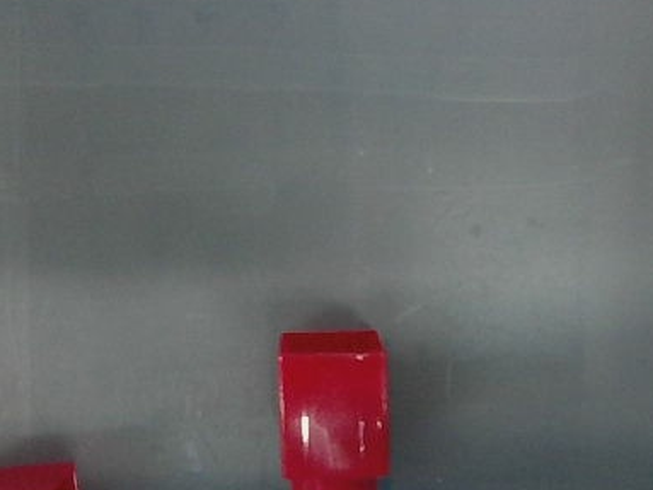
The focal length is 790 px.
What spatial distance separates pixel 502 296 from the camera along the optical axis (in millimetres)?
257

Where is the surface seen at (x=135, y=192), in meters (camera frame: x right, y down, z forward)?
(-0.060, -0.017, 0.250)

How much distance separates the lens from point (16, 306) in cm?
25.1

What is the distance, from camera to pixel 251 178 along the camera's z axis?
0.25m

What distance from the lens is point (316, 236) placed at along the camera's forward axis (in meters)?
0.25

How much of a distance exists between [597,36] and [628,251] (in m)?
0.07

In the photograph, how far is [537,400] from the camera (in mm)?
261

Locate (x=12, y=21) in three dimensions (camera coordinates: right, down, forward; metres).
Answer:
(-0.096, -0.069, 0.244)

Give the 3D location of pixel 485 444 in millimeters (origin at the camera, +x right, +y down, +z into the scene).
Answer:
(53, 67, 261)

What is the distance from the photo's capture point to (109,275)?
252 millimetres

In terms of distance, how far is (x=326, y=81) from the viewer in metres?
0.25

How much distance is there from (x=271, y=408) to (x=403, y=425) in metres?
0.04

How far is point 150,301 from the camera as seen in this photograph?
0.830 ft

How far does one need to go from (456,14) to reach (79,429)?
17.9cm

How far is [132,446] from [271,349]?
0.06 meters

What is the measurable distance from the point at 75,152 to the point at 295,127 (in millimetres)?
69

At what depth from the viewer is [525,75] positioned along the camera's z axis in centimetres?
25.1

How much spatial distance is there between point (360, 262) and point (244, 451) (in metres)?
0.07
